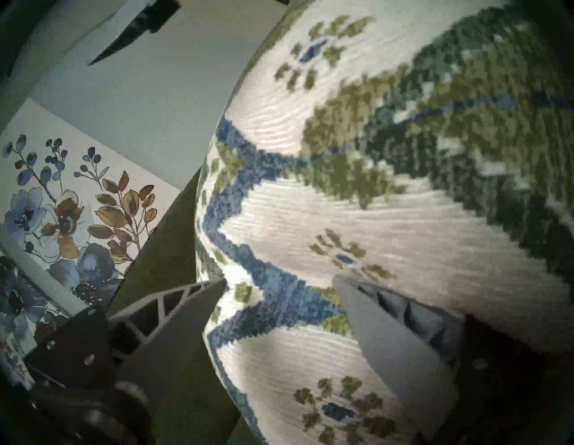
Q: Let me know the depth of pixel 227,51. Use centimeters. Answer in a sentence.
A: It's 127.0cm away.
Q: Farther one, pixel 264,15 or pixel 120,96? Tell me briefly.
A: Pixel 264,15, I'd say.
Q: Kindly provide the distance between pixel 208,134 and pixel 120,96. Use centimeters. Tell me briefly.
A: 54.5cm or so.
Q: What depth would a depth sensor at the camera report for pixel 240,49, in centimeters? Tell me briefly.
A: Around 130.6cm.
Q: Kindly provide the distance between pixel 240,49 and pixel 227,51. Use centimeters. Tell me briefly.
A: Approximately 9.5cm.
